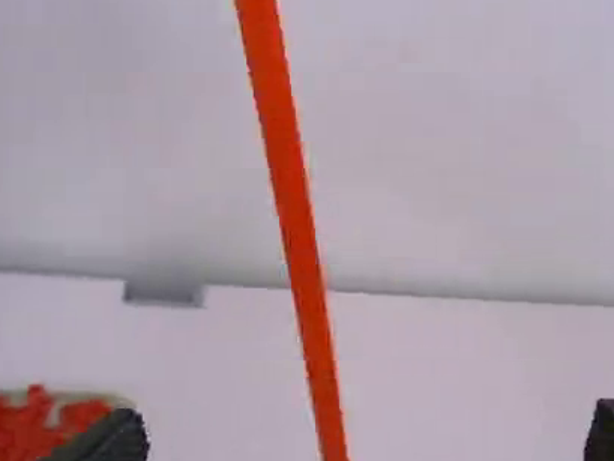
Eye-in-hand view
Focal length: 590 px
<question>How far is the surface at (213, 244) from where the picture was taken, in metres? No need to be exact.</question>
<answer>0.55 metres.</answer>
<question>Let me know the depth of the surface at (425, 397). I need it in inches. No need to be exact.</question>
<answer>It's 19 inches away.</answer>
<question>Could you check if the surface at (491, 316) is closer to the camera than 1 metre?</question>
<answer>Yes.</answer>
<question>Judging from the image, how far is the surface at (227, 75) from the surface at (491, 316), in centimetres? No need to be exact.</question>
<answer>About 35 centimetres apart.</answer>
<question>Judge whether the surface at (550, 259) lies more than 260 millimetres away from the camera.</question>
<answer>Yes.</answer>
